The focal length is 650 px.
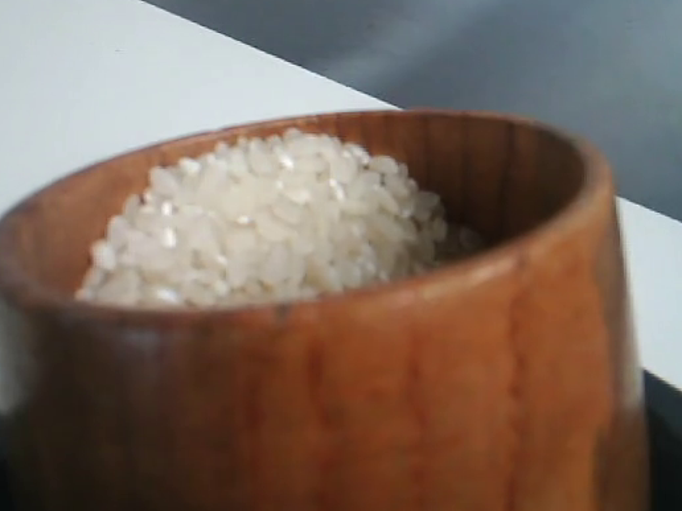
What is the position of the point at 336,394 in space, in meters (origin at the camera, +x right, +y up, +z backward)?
(0.000, -0.012, -0.057)

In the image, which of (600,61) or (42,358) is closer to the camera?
(42,358)

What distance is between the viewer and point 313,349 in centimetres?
5.6

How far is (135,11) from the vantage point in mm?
470

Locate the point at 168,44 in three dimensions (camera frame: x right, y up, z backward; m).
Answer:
(-0.120, 0.147, -0.448)

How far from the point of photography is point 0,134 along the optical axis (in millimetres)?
389

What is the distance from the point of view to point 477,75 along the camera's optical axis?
1.980 ft

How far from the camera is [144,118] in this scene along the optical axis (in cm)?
40.2

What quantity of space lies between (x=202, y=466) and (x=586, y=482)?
41mm

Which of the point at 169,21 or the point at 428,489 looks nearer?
the point at 428,489

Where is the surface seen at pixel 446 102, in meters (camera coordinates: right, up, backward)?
(0.103, 0.150, -0.635)

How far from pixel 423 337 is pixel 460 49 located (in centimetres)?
58.1

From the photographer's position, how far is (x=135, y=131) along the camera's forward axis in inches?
15.51

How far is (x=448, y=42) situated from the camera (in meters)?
0.597

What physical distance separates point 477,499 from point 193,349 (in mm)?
31

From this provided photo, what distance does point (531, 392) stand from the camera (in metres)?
0.065

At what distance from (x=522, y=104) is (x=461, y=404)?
58.1 centimetres

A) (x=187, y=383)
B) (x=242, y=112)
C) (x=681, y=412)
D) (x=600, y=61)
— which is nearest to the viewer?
(x=187, y=383)

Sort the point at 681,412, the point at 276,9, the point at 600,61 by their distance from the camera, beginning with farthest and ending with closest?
the point at 276,9 → the point at 600,61 → the point at 681,412

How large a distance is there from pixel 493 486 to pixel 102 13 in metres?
0.486

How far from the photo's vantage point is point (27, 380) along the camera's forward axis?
0.066m
